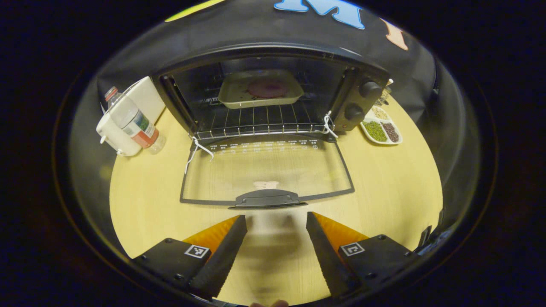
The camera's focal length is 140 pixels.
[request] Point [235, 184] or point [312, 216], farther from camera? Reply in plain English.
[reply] Point [235, 184] is the more distant one.
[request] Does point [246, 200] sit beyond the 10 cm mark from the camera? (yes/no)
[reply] yes
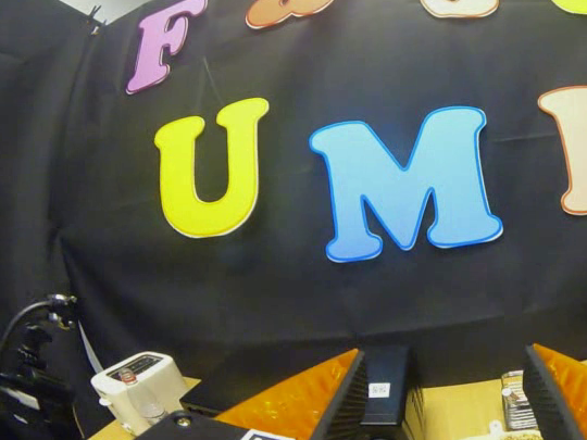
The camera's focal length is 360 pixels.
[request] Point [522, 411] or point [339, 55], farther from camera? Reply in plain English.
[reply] Point [339, 55] is the more distant one.
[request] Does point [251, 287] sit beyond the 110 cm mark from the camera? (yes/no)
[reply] no
